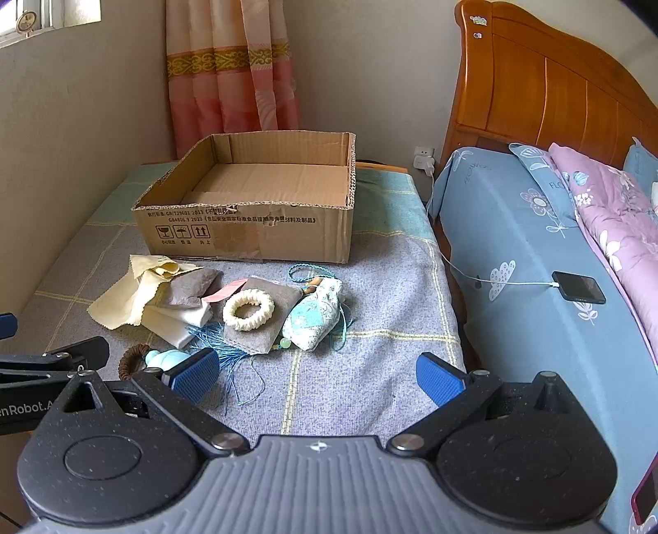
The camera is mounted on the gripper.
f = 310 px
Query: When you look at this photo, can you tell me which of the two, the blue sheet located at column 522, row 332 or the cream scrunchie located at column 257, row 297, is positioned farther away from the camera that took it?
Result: The blue sheet
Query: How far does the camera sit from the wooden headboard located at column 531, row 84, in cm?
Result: 74.0 centimetres
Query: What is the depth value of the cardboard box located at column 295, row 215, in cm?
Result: 29.6 centimetres
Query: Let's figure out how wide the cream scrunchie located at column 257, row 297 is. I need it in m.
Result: 0.048 metres
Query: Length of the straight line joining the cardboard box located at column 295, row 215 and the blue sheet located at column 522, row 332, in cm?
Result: 57.2 centimetres
